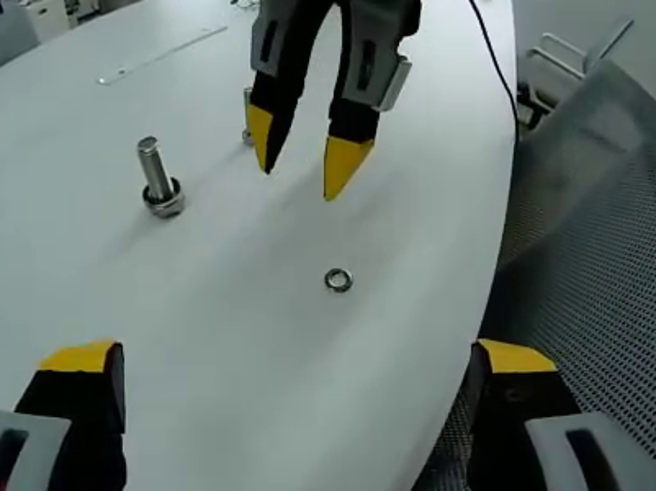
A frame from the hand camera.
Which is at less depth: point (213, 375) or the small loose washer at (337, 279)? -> Point (213, 375) is nearer.
